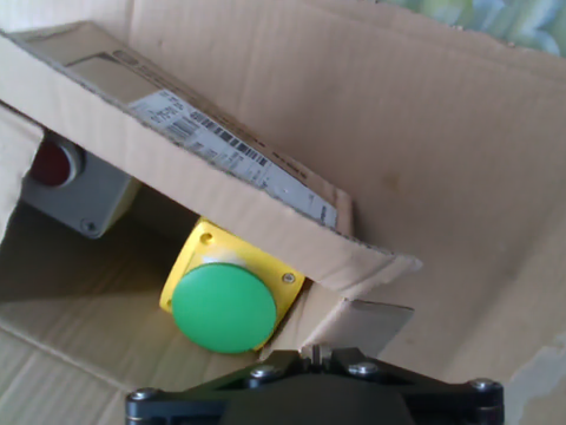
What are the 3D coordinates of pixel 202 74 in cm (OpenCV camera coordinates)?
(-5.1, -8.7, 34.3)

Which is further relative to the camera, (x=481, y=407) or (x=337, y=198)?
(x=337, y=198)

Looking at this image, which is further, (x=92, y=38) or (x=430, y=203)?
(x=430, y=203)

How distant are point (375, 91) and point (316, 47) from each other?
0.148ft

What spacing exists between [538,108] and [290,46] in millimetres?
157

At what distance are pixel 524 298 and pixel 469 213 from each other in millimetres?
77

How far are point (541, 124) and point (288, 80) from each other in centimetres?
16.0

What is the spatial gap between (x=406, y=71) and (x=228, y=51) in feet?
0.364

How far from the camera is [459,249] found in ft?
1.180

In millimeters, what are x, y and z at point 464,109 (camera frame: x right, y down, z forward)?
(113, -64, 324)

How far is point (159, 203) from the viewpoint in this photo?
1.248 ft

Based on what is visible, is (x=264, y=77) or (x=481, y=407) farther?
(x=264, y=77)

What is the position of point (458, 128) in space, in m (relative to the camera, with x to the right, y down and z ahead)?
(0.111, -0.053, 0.329)

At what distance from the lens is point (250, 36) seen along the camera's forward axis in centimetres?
32.9

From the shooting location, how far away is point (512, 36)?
1.007 feet

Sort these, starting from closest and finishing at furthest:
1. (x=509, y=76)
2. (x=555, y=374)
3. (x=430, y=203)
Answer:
1. (x=509, y=76)
2. (x=430, y=203)
3. (x=555, y=374)

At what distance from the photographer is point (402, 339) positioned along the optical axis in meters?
0.395

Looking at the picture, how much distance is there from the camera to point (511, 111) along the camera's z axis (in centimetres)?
32.0

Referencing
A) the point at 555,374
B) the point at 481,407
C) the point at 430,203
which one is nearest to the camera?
the point at 481,407

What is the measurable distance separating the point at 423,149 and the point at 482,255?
0.286ft

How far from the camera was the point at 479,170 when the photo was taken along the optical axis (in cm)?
33.7

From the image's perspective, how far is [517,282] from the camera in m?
0.362

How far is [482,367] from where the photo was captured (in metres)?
0.393
